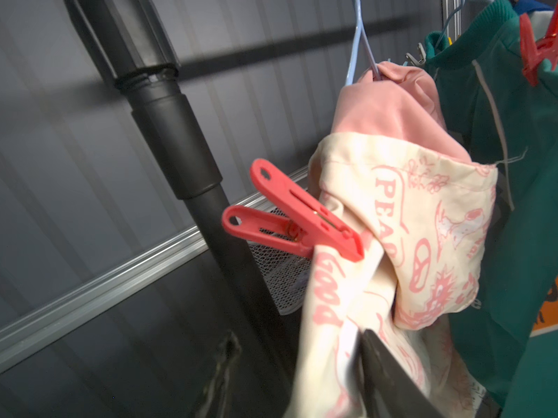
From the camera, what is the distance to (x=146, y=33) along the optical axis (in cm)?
9.9

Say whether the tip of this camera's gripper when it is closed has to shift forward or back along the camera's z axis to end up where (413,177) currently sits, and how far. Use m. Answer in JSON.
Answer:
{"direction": "forward", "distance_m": 0.042}

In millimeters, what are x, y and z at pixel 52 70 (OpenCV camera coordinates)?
(-222, -128, 249)

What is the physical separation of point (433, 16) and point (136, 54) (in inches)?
31.09

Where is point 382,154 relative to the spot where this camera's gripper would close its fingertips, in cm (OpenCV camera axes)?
(5.1, -7.9, 3.4)

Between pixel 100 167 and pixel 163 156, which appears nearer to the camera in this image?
pixel 163 156

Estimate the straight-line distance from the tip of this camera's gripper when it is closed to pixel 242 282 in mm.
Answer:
60

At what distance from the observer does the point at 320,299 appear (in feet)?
0.271

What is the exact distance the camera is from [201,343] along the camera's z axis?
376mm

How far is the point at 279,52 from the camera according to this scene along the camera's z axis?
372 millimetres

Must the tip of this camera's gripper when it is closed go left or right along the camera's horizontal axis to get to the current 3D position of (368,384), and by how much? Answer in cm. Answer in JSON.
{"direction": "right", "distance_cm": 2.5}

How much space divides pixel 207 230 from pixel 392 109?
0.141 meters

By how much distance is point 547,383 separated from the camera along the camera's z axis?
20.0cm

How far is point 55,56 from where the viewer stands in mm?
248

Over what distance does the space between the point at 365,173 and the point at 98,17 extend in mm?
129

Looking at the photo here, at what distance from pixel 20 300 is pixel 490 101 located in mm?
513

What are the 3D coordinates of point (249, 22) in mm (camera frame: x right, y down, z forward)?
(-40, -251, 339)

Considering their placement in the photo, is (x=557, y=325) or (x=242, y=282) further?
(x=557, y=325)

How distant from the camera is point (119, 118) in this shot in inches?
11.06

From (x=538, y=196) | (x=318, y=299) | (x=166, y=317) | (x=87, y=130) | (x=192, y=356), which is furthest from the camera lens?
(x=192, y=356)

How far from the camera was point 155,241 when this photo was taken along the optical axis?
0.319 m

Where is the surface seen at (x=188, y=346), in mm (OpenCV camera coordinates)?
(-135, 195, 366)

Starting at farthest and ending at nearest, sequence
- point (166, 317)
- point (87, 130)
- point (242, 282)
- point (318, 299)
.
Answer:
point (166, 317) > point (87, 130) > point (242, 282) > point (318, 299)

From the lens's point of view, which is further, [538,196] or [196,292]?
[196,292]

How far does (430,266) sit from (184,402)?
0.482 ft

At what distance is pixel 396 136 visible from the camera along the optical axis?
6.05 inches

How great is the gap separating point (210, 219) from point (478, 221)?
0.184 meters
